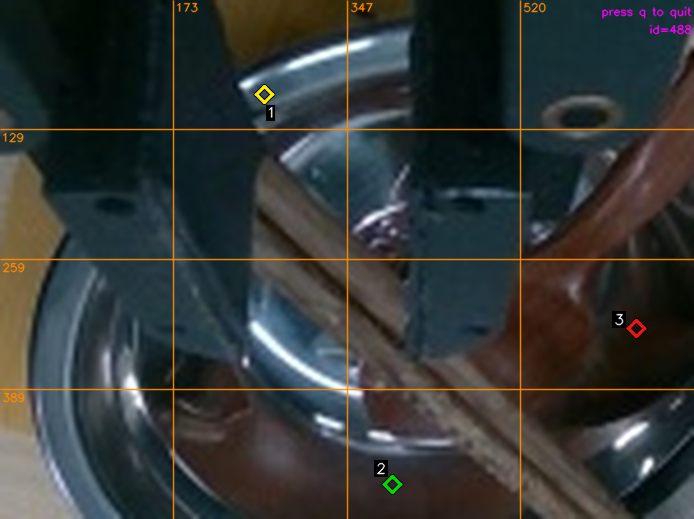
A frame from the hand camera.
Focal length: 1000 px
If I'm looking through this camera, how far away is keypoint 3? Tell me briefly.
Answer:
It's about 19.1 centimetres away.
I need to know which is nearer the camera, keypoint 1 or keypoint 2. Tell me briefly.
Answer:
Keypoint 1 is nearer.
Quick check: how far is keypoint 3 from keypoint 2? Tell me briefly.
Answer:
Just about 6.1 centimetres.
